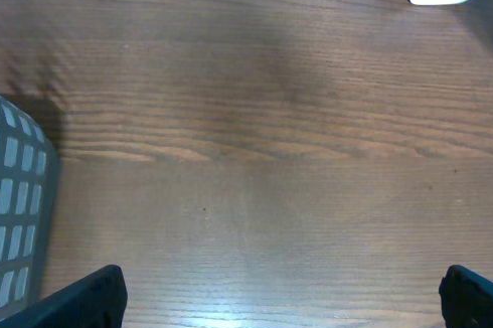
**Question:** Under 49 cm from my fingertips to the grey basket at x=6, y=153?
**Answer:** yep

